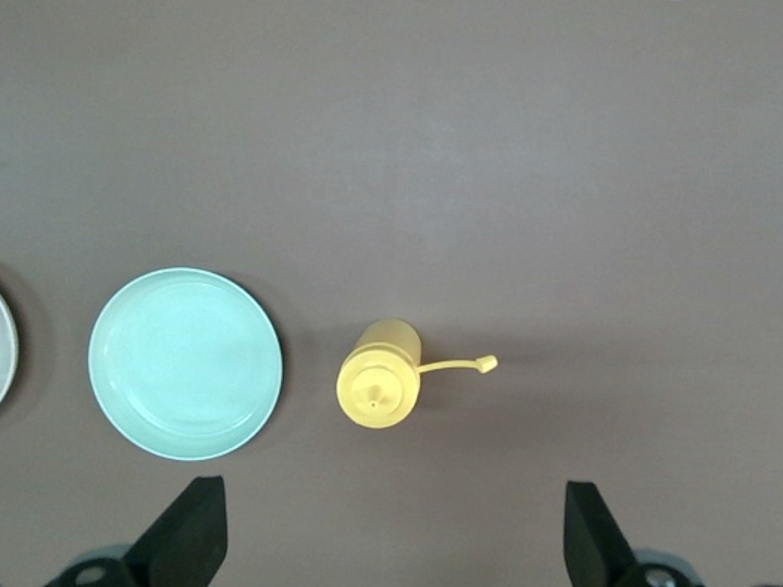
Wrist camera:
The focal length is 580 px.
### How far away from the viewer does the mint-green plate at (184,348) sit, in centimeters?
59.9

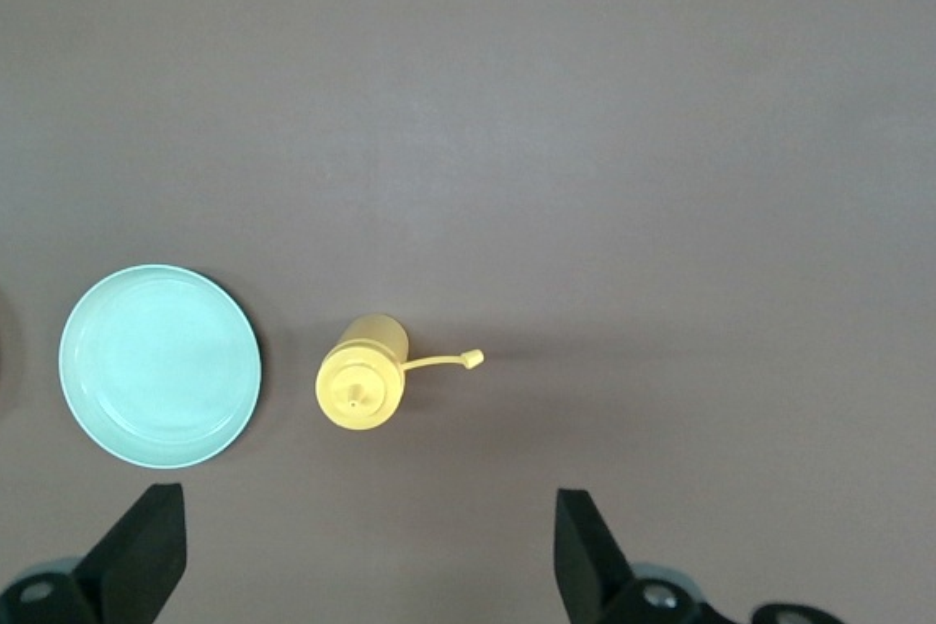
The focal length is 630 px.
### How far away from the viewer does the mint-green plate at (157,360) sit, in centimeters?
62.0

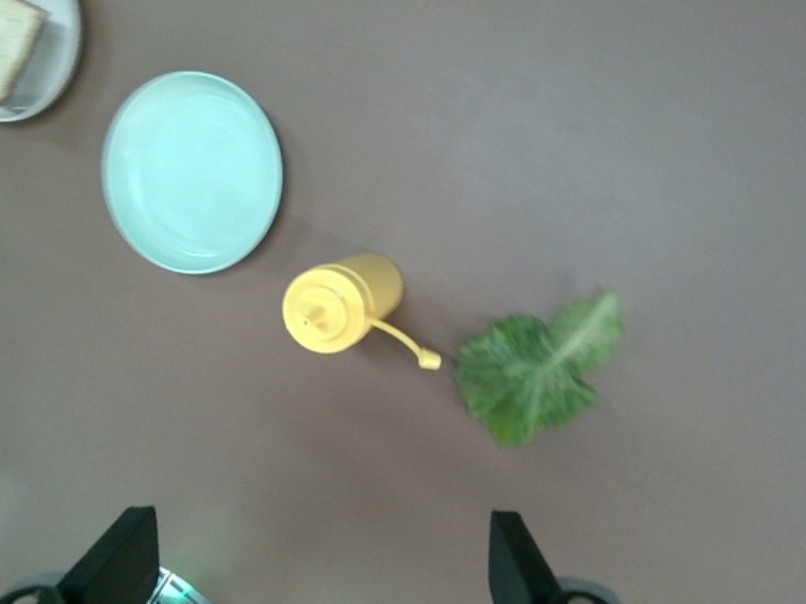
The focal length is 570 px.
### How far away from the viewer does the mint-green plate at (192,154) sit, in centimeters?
58.3

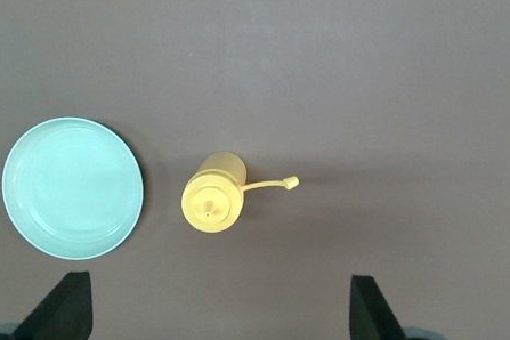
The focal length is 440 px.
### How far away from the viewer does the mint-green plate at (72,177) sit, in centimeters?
61.8

